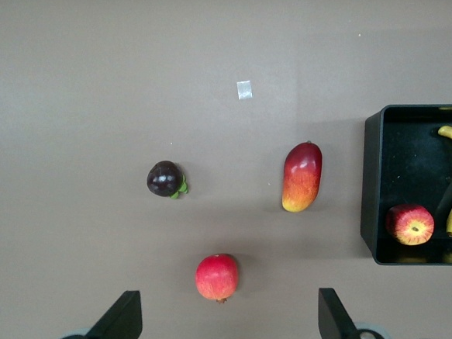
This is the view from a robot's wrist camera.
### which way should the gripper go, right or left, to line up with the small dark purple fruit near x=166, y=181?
left

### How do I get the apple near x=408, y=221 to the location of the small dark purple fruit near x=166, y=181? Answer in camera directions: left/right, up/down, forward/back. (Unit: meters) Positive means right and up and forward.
[-0.398, 0.066, 0.017]

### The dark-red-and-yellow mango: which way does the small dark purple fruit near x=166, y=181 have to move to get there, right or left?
right

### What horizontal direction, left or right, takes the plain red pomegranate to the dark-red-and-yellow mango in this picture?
right

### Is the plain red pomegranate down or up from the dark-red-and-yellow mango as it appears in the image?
down

